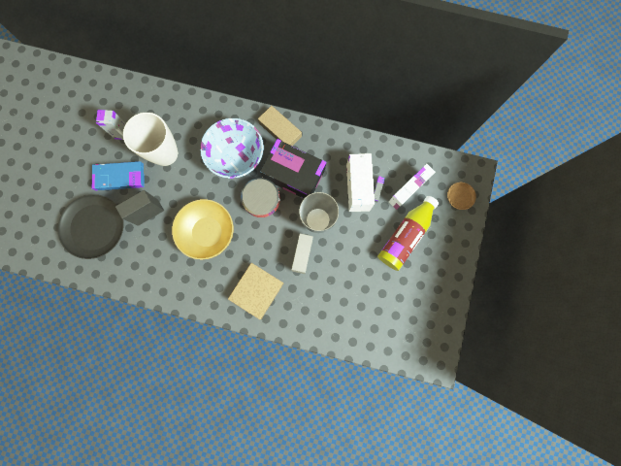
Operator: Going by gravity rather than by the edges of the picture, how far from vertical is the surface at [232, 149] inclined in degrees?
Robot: 89
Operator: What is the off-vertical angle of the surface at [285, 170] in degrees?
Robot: 90
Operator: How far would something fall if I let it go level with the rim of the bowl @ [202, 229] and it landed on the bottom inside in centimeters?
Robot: 3.8
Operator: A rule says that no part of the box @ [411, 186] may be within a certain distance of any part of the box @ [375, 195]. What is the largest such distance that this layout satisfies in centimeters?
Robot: 2.4
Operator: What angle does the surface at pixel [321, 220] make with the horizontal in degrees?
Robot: 0
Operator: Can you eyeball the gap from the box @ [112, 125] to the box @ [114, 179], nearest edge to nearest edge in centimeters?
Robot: 6.1
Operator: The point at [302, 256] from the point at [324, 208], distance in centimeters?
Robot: 13.1
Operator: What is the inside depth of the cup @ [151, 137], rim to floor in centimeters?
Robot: 11.6
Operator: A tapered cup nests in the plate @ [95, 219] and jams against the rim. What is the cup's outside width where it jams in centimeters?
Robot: 14.2
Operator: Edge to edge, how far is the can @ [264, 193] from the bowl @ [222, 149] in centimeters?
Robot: 1.7
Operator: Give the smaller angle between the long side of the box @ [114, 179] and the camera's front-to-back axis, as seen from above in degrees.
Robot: 83
